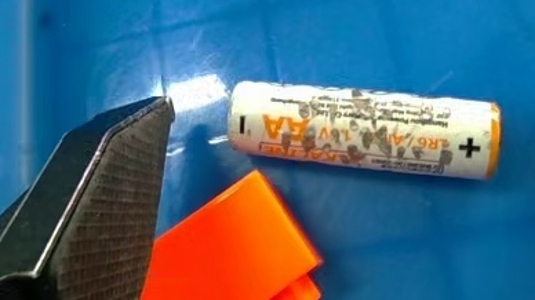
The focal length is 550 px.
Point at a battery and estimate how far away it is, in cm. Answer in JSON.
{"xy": [357, 128], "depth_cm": 10.2}
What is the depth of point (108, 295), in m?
0.071
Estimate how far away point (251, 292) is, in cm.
9.5
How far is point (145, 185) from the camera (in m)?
0.087
